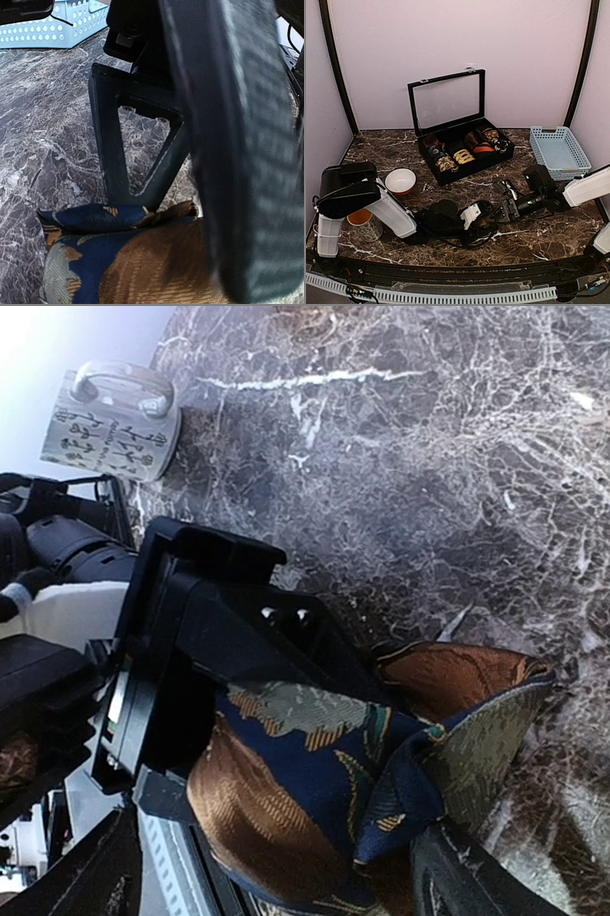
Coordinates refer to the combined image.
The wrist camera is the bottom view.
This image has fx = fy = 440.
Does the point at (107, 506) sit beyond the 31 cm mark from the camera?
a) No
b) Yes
b
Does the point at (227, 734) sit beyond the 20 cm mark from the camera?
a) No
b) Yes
a
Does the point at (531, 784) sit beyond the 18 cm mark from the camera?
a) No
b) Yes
a
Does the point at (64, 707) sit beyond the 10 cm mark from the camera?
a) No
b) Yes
a
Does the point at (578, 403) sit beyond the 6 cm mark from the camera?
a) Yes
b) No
a
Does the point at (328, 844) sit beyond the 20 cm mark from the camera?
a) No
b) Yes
a
